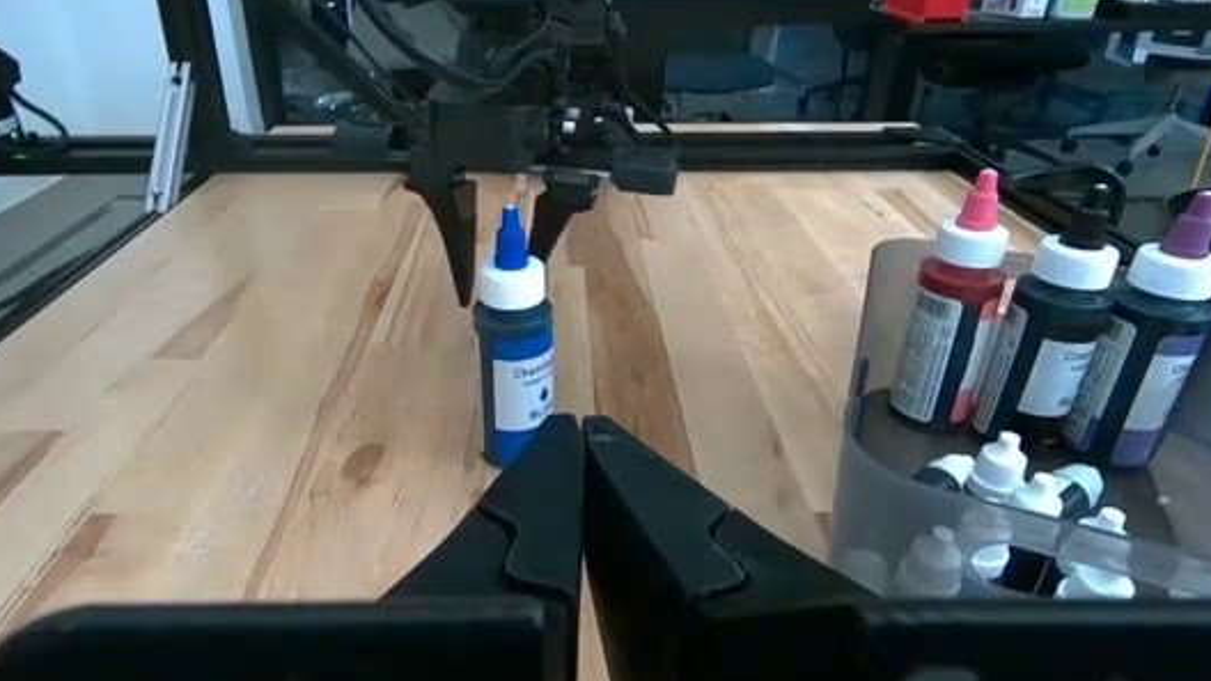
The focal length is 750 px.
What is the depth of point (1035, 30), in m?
2.048
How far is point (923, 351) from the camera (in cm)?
33.9
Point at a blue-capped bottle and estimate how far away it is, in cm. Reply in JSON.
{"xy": [508, 363], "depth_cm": 31.3}
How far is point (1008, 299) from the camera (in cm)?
33.5
